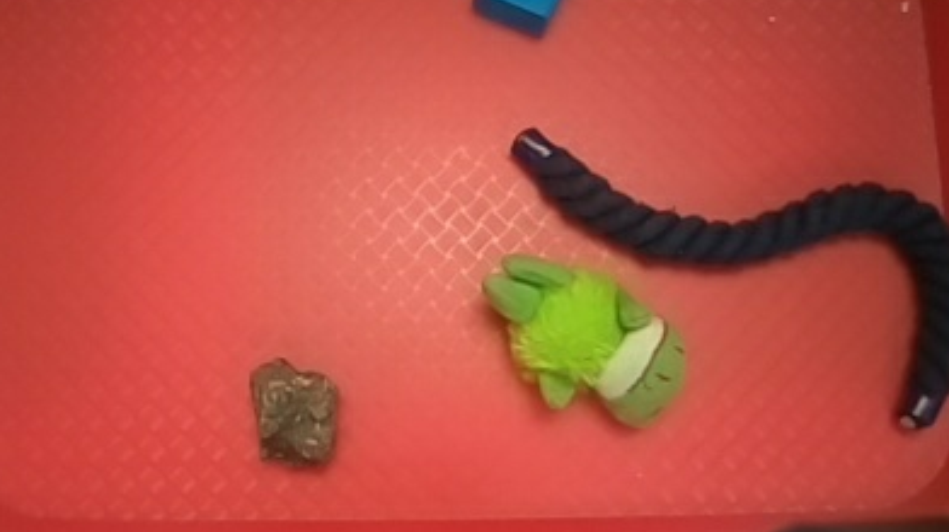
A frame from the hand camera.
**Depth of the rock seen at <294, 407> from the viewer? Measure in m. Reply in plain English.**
The rock seen at <294, 407> appears at a camera distance of 0.269 metres.

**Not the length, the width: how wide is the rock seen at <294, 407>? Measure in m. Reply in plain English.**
Width-wise, the rock seen at <294, 407> comes in at 0.028 metres.

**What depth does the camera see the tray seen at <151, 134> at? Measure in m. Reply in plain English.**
The tray seen at <151, 134> has a depth from the camera of 0.296 metres.

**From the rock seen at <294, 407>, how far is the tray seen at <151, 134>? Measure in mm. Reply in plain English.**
Straight-line distance, the rock seen at <294, 407> to the tray seen at <151, 134>: 120 millimetres.

